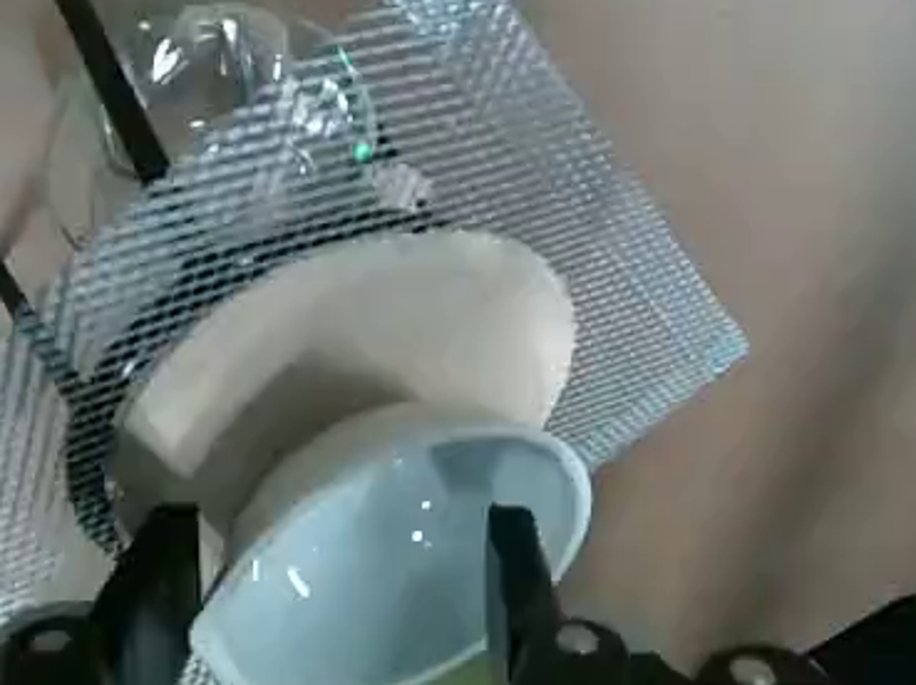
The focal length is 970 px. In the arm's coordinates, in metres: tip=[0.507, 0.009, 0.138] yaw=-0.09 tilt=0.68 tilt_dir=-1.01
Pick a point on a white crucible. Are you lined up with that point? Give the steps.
White crucible: at (341, 554)
Going straight down, the gripper lands at: (345, 549)
Error right in the image ≈ -0.003 m
Error up in the image ≈ 0.008 m
Image right, in the arm's axes = (cos(yaw), sin(yaw)) = (cos(-0.09), sin(-0.09)) = (0.996, -0.090)
Image up, in the arm's axes = (-sin(yaw), cos(yaw)) = (0.090, 0.996)
Move = error right × image right + error up × image up = -0.003 × (0.996, -0.090) + 0.008 × (0.090, 0.996) = (-0.002, 0.008) m
Goal = tip + move = (0.507, 0.009) + (-0.002, 0.008) = (0.505, 0.017) m
Distance to move = √((-0.002)² + 0.008²) = 0.008 m
Lined up (within 0.02 m)? 0.008 < 0.02, so yes
